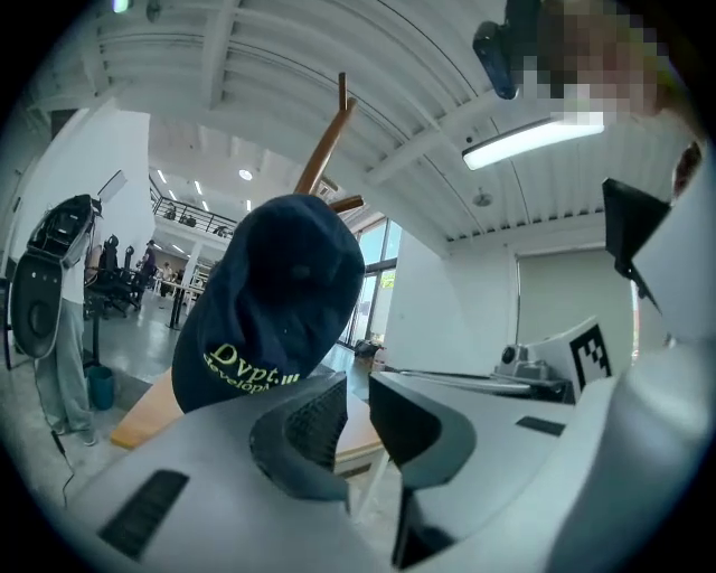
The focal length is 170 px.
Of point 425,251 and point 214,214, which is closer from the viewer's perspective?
point 425,251

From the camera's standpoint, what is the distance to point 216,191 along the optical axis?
4.937 metres

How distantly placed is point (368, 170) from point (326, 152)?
191.5 centimetres

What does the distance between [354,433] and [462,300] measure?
2692mm

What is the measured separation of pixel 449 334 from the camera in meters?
2.667

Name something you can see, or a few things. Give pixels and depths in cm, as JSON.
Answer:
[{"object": "rack pole", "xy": [326, 144], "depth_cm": 24.1}]

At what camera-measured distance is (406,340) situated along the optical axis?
3.353m

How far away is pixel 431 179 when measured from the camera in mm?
1677

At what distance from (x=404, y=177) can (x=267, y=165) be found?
227.66 inches

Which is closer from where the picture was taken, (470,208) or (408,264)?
(470,208)

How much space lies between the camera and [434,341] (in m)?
2.864

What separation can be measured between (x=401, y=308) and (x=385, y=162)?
2.800m

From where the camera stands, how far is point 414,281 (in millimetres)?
3462

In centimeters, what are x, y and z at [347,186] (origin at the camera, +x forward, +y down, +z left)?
(173.4, -114.0, 11.9)

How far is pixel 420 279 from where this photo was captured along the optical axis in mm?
3354

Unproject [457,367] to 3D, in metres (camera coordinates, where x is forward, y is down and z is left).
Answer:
(2.432, 1.341, -1.651)

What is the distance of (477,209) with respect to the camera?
1910 mm

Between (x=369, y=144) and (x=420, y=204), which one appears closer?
(x=369, y=144)
